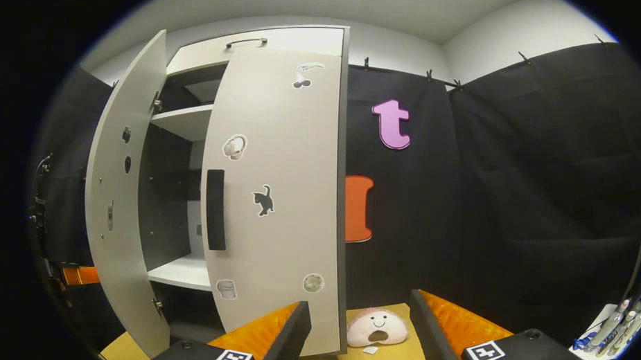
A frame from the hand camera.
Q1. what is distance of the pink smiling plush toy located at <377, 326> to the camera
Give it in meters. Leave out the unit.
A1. 0.517

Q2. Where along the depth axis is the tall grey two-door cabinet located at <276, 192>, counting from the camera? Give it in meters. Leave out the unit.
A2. 0.399

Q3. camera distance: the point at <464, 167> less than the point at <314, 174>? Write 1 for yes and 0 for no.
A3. 0

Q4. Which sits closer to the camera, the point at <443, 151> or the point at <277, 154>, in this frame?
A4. point at <277, 154>

